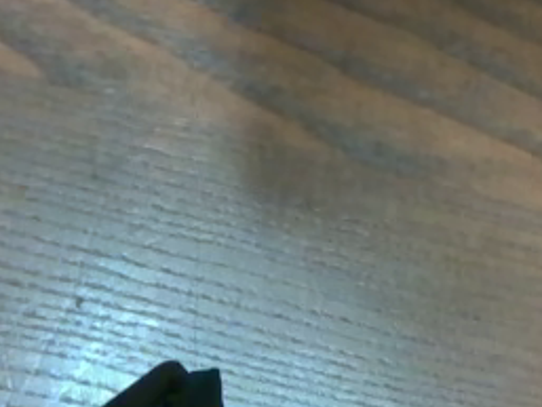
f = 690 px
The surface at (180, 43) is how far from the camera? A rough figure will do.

It's roughly 18 centimetres from the lens.

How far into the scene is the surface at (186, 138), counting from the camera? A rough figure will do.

18 centimetres from the camera.

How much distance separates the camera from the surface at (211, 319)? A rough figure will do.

Roughly 19 centimetres.

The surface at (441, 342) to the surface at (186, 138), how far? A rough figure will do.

Somewhere around 9 centimetres.

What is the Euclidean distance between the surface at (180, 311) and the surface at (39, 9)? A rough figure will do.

I'd say 8 centimetres.

